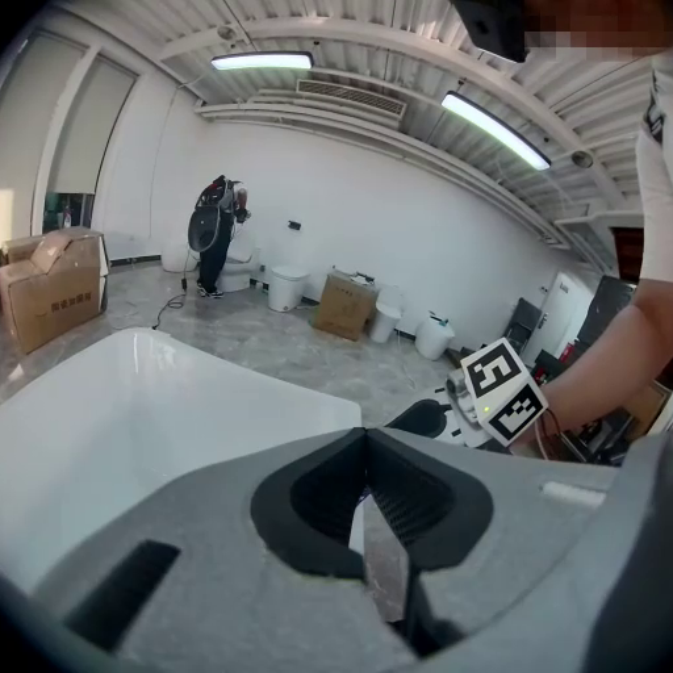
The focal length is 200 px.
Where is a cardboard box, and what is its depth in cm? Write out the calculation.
Position in the image: (347, 302)
Edges: (337, 334), (354, 282)
Apparent span = √((354 - 337)² + (334 - 282)²) = 55 px
Physical span ≈ 62.4 cm
Depth = focal length × physical span / apparent span = 200 × 62.4 / 55 = 226.9 cm
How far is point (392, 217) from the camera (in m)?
2.60
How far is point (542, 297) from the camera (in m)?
3.06
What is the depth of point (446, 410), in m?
0.22
